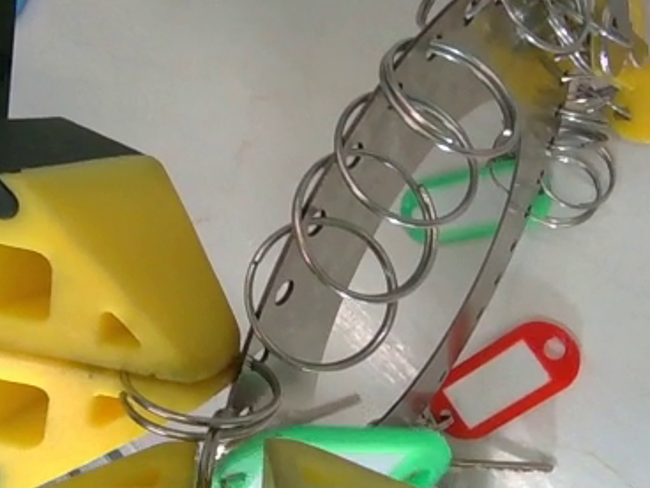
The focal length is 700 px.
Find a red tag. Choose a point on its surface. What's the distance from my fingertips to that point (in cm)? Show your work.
Where the fingertips would meet: pixel (232, 474), depth ≈ 9.4 cm
Red tag: pixel (530, 363), depth ≈ 21.6 cm
Ahead = object depth - fingertip depth = 21.6 - 9.4 = 12.2 cm
Right of the fingertips ≈ 9.5 cm
Down from the fingertips ≈ 0.9 cm
Straight-line distance = sqrt(ahead^2 + right^2 + down^2) = sqrt(12.2^2 + 9.5^2 + 0.9^2) = 15.5 cm
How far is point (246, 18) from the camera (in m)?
0.277
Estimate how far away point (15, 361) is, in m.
0.097
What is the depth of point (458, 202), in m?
0.225
